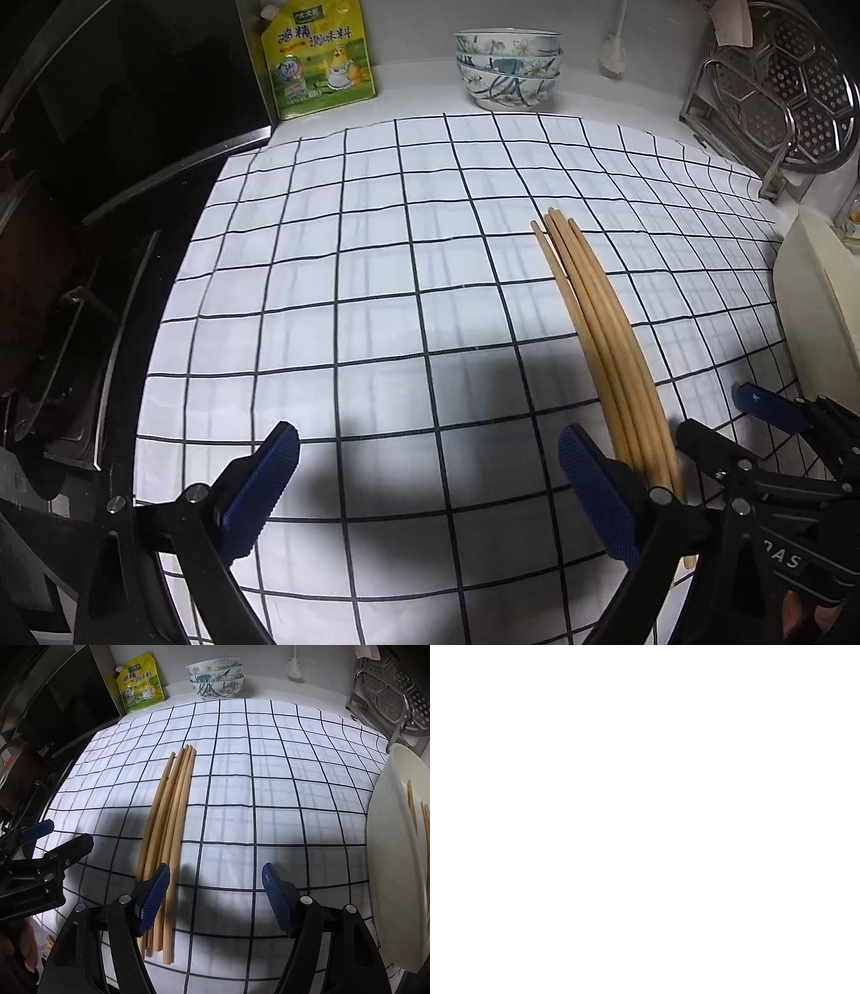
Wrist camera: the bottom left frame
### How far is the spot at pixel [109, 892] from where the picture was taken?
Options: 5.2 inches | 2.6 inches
5.2 inches

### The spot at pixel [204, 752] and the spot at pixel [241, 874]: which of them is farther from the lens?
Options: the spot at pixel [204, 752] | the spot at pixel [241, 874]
the spot at pixel [204, 752]

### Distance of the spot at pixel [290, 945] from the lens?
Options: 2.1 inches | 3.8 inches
3.8 inches

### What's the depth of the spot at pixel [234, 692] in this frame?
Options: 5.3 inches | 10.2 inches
10.2 inches

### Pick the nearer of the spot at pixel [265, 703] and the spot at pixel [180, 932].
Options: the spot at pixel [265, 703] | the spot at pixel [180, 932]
the spot at pixel [180, 932]

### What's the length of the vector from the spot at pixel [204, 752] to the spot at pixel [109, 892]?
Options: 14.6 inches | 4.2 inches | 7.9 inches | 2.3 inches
7.9 inches

